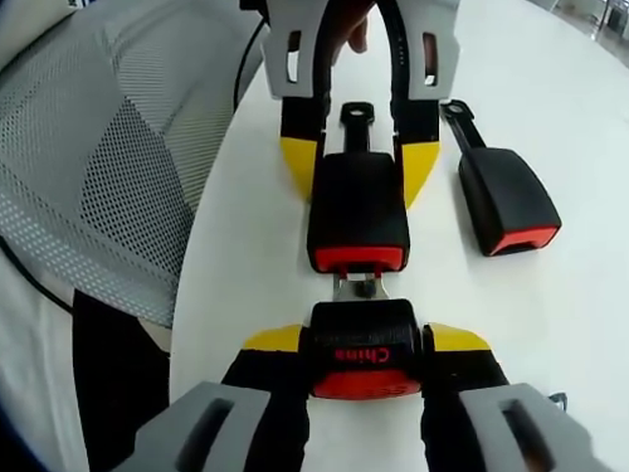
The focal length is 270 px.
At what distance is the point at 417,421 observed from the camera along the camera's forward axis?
10.2cm

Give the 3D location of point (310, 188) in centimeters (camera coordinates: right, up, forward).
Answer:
(-0.3, 2.8, 15.6)

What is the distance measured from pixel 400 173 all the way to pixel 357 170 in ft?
0.081

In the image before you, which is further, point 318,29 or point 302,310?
point 302,310

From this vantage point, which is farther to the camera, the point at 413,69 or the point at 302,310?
the point at 302,310

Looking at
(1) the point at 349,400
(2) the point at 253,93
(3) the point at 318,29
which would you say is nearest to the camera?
(3) the point at 318,29

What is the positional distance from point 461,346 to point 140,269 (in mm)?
183

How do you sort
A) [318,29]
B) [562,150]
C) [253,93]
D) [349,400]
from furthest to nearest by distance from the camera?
[253,93]
[562,150]
[349,400]
[318,29]

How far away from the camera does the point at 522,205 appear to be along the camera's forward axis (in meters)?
0.116

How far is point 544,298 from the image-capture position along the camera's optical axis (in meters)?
0.116

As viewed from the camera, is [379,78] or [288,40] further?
[379,78]

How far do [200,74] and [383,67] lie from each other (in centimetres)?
22.5

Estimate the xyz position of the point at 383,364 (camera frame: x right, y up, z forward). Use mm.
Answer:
(26, -53, 97)

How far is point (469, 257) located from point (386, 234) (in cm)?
6.0

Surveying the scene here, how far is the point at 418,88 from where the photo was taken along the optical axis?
0.111 m

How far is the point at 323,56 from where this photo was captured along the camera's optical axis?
10.7 cm

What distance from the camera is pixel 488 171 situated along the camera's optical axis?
133 mm

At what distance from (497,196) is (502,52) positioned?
0.346m

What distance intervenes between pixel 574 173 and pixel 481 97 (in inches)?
4.94

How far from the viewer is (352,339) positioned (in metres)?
0.106

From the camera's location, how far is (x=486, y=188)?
5.09 inches

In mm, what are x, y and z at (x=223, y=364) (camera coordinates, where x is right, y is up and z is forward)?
(-52, -71, 130)

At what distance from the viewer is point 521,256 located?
5.21 inches
